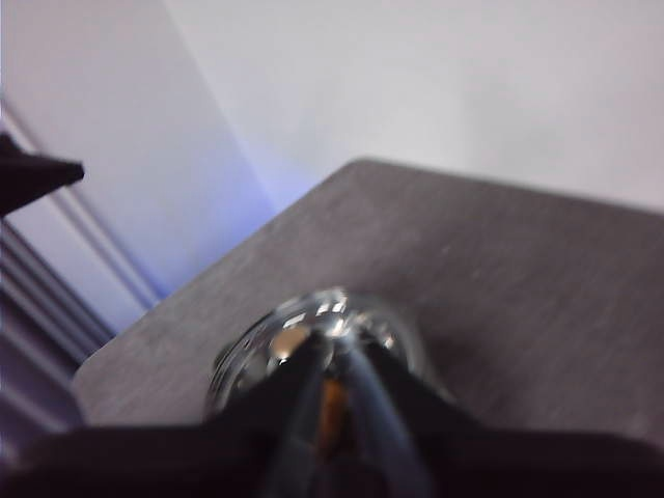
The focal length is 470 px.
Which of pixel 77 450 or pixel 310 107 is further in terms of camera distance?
pixel 310 107

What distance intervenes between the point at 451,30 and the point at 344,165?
46.2cm

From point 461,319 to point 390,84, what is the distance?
1.653ft

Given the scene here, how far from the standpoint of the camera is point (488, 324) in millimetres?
627

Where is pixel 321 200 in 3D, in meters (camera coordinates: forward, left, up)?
(1.040, 0.043, 0.105)

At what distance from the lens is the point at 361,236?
34.83 inches

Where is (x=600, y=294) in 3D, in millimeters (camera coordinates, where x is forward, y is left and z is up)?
(602, -333, -60)

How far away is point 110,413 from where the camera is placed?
74.3 centimetres

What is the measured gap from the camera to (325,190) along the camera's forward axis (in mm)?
1074

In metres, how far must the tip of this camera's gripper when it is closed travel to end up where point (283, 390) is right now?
0.044

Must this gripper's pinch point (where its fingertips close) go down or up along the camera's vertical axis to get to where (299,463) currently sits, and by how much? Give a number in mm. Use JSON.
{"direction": "down", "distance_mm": 19}

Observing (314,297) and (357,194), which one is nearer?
(314,297)

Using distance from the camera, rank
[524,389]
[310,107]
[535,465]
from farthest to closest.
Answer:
[310,107] → [524,389] → [535,465]

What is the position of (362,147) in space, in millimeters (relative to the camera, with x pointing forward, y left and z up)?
(1131, -54, 242)

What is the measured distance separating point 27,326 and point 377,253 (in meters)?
1.129

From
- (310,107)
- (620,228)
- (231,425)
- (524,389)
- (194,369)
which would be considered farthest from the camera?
(310,107)

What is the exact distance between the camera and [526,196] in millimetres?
808

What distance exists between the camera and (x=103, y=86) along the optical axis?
1.352 m

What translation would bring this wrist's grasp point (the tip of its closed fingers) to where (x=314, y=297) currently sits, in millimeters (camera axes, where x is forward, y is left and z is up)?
(436, 31, -35)

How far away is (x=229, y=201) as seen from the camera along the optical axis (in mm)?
1696

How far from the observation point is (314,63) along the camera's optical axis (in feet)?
3.459

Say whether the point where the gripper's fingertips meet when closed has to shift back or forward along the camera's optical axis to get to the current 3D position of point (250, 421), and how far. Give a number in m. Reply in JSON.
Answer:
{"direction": "back", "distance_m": 0.054}

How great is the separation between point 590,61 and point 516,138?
18.6 cm

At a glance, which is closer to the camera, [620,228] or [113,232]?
[620,228]

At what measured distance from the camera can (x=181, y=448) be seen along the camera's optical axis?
5.4 centimetres

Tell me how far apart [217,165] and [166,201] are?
0.213m

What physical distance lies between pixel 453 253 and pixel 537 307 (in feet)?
0.564
